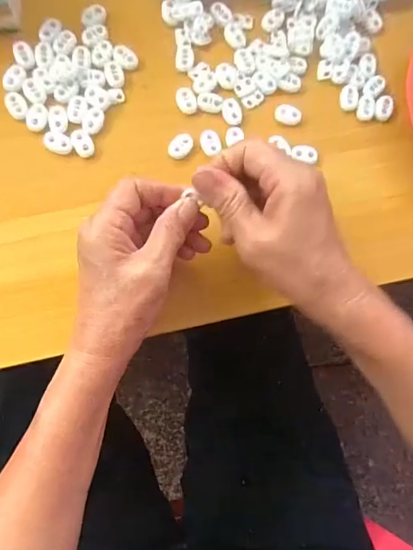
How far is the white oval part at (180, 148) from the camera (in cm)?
35.7
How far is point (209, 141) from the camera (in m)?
0.355
